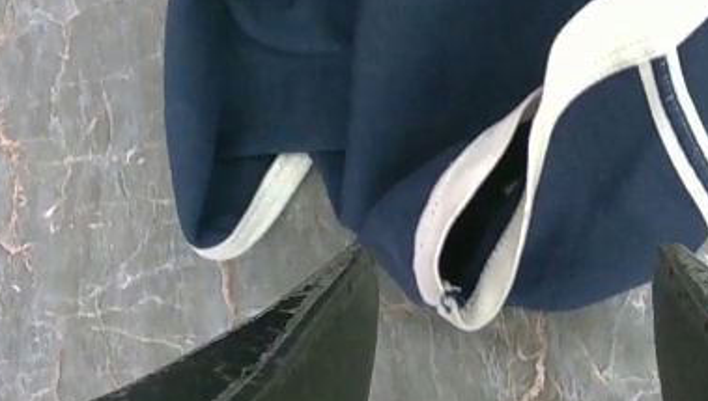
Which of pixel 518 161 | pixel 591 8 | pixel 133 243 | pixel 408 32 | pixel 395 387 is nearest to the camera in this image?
pixel 591 8

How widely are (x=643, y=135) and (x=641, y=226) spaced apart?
0.023 m

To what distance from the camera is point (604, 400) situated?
21.0cm

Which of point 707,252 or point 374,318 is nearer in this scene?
point 374,318

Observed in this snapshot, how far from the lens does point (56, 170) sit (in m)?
0.259

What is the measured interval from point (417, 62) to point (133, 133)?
0.096 meters

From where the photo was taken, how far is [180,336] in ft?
0.819

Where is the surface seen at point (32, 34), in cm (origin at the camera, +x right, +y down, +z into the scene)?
(-9.2, -4.9, 25.8)

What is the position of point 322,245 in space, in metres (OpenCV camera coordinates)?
(-0.008, 0.012, 0.233)

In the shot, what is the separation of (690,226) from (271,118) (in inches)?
4.51

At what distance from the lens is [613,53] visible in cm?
15.0

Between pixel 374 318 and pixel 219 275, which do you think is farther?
pixel 219 275

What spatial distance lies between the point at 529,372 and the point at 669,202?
0.233 ft

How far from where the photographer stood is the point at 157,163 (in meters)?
0.248

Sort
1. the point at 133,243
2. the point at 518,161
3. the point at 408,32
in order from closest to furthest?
the point at 518,161 < the point at 408,32 < the point at 133,243

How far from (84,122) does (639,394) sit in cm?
17.6

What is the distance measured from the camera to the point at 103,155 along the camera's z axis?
25.3cm

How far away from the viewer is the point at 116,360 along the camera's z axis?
257mm

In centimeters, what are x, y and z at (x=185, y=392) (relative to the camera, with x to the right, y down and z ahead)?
(-1.6, 1.9, 8.9)

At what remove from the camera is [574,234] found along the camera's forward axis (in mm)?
179

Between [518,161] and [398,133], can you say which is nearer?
[518,161]

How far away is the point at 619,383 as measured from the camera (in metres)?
0.208
